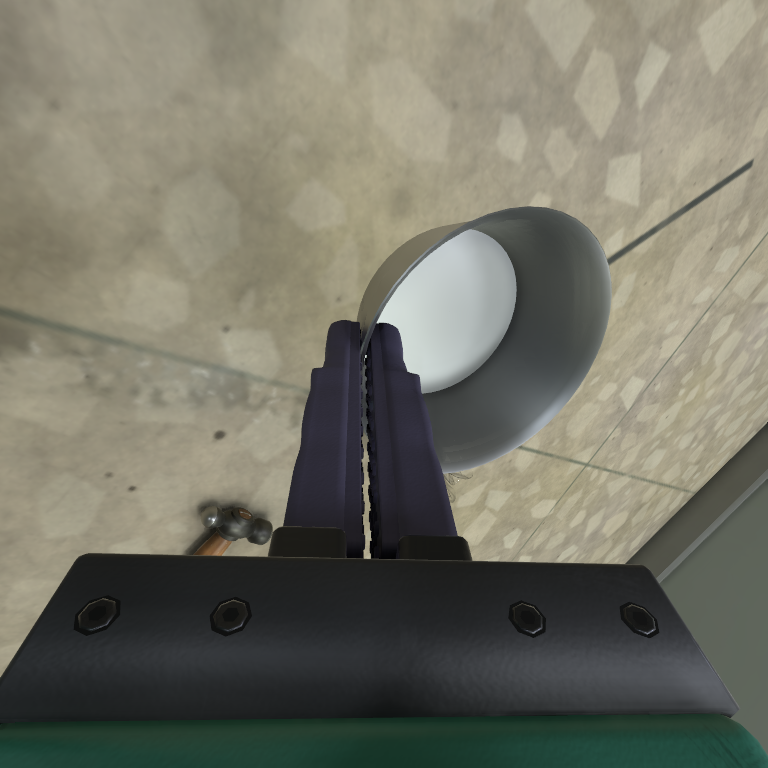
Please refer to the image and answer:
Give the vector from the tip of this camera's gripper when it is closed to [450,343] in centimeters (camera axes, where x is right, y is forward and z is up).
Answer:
(3.9, 3.8, 0.3)

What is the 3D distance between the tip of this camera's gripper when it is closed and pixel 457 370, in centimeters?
6.6

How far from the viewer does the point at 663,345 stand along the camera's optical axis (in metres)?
0.817

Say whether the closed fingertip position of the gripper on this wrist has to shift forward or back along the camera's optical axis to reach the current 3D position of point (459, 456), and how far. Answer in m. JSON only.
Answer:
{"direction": "forward", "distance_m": 0.029}

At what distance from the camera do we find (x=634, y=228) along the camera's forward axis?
607 millimetres

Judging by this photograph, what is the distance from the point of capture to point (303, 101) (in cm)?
34.2

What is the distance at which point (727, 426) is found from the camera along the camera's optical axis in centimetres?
123.1

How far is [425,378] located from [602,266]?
0.285 feet

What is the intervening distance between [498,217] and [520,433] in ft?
0.334

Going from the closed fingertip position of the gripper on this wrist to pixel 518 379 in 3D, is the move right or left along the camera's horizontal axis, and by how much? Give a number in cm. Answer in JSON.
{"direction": "right", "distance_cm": 7.2}

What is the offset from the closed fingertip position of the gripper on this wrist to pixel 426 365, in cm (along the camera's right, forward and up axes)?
(2.8, 3.9, -0.7)

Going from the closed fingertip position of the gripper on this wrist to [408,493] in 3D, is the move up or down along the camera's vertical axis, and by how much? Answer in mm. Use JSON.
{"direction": "down", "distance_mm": 37}

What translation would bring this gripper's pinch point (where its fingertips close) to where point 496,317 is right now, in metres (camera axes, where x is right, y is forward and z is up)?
(0.061, 0.041, 0.015)

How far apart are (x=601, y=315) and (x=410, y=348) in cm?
7.9

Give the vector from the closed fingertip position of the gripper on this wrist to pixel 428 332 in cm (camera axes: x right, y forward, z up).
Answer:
(2.8, 3.0, 0.7)

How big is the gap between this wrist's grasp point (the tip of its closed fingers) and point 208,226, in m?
0.255

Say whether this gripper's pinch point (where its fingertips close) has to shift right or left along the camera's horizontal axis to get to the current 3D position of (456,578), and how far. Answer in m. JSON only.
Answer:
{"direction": "right", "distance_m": 0.018}

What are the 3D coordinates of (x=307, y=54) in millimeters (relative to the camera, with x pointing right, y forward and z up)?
(-56, 328, 243)

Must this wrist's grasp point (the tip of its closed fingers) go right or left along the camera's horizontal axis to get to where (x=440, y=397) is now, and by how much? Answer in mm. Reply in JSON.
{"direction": "right", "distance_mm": 35}

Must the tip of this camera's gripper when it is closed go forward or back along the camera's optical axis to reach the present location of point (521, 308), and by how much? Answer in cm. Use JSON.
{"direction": "forward", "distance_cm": 4.0}
